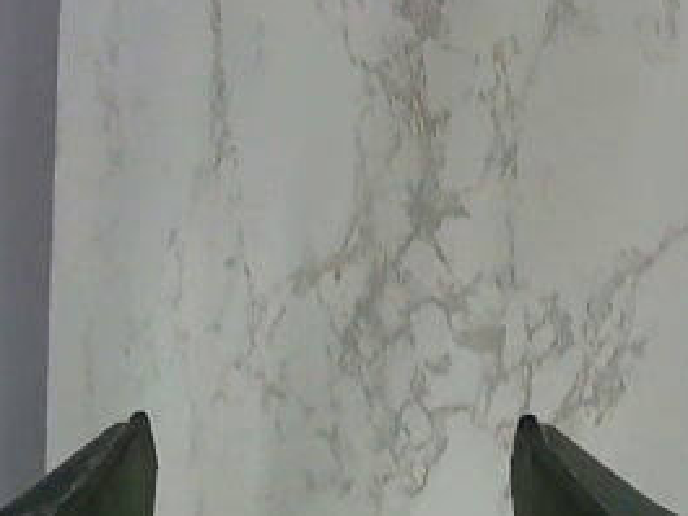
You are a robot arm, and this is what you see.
Check whether the point at (250, 146) lies at a greater depth than the point at (172, 89). Answer yes or no.
no
Which is at a greater distance from the camera, the point at (258, 175) or the point at (541, 53)?
the point at (258, 175)
How far back from the lens is the point at (463, 141)?
0.335 m
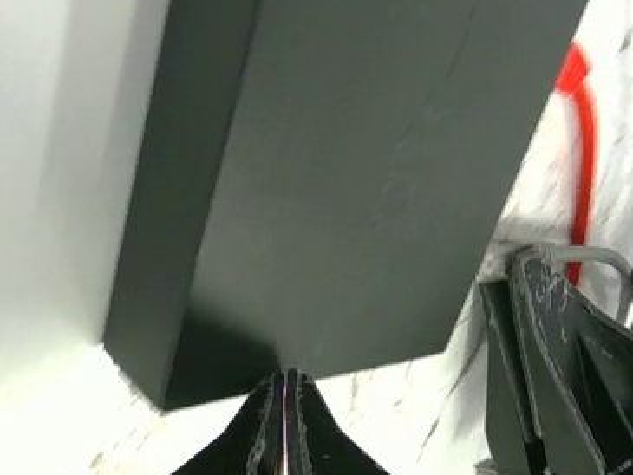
Check whether the point at (489, 122) lies at a greater depth than the point at (222, 115). Answer yes or no.
yes
Which is at a greater distance from the camera, the point at (304, 413) or the point at (385, 257)?
the point at (385, 257)
How far back from the lens is the point at (415, 2)?
0.129 m
